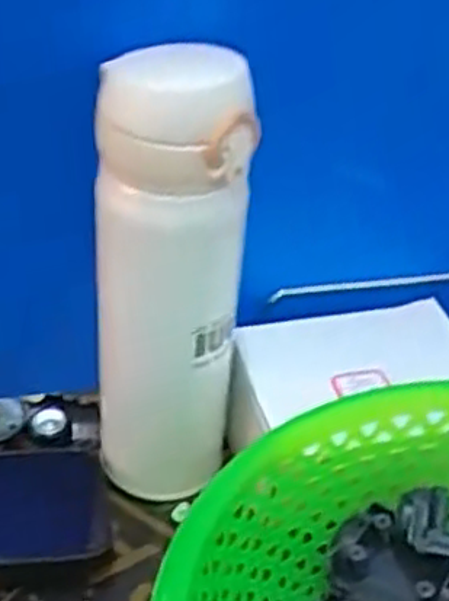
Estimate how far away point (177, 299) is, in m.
0.390
